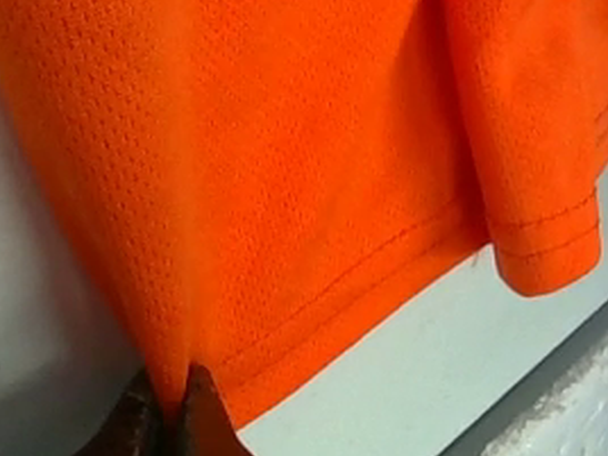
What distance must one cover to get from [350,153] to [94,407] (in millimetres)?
63

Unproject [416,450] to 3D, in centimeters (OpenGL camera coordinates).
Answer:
(3.0, -6.1, -24.1)

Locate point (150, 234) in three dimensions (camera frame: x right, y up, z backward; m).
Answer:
(-0.021, -0.001, -0.120)

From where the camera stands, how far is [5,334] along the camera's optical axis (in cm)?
12.1

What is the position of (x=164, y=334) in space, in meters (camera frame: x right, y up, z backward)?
(-0.021, -0.016, -0.129)

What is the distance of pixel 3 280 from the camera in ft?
0.388

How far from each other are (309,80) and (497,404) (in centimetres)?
16.2

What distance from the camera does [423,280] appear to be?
0.195 meters

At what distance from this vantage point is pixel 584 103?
0.177 m

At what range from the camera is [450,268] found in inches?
7.93

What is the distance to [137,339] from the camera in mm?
129

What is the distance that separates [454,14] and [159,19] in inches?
2.66

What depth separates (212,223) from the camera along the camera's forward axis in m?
0.140

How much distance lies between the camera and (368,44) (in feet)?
0.509

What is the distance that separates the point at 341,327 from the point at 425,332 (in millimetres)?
47

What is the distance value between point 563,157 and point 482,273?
0.064m

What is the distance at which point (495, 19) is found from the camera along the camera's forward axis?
15.9 cm
